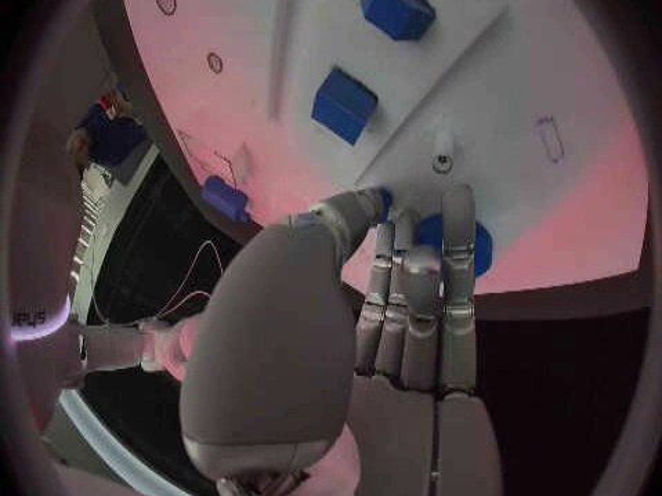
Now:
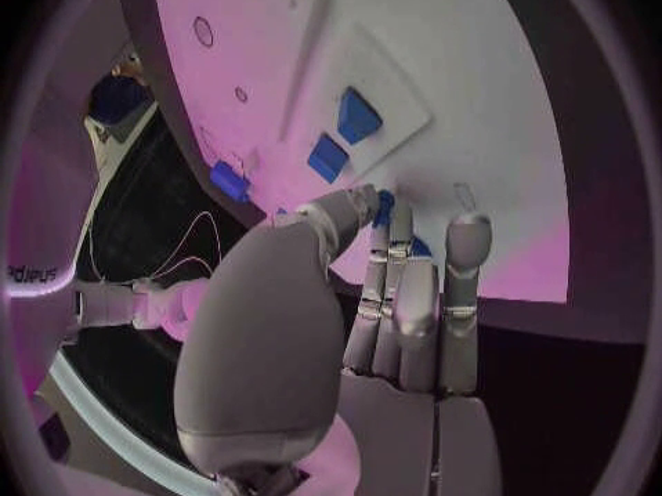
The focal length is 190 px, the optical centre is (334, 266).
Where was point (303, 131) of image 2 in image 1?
[301, 84]
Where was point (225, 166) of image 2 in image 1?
[217, 180]
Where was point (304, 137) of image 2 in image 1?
[304, 92]
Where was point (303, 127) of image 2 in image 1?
[301, 77]
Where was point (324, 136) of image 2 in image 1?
[335, 71]
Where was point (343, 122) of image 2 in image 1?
out of view
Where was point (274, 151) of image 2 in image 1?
[266, 136]
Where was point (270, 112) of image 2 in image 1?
[253, 71]
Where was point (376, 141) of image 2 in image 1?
[423, 56]
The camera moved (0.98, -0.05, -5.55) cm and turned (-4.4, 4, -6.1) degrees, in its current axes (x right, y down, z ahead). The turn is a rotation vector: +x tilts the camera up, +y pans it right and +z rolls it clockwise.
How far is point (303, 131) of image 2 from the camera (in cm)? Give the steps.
In image 1: (301, 84)
Lens distortion: too large to triangulate
Estimated depth ≈ 12.6 cm
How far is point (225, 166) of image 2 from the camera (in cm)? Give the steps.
In image 1: (217, 180)
Lens distortion: too large to triangulate
Estimated depth ≈ 24.6 cm
